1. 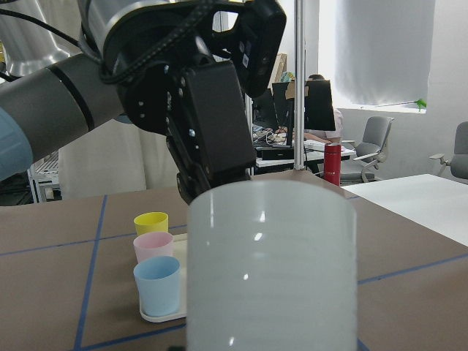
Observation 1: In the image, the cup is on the left.
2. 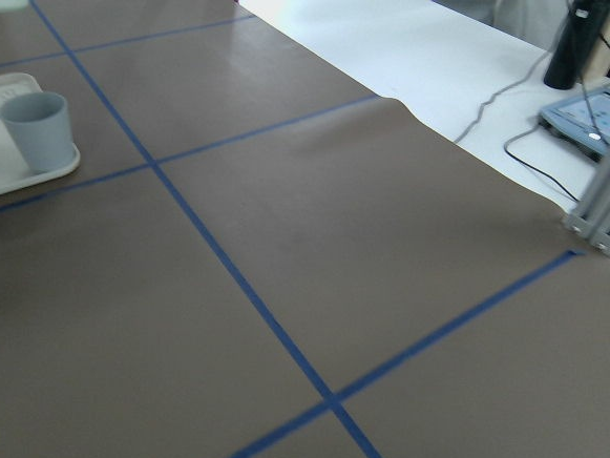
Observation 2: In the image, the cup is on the left.
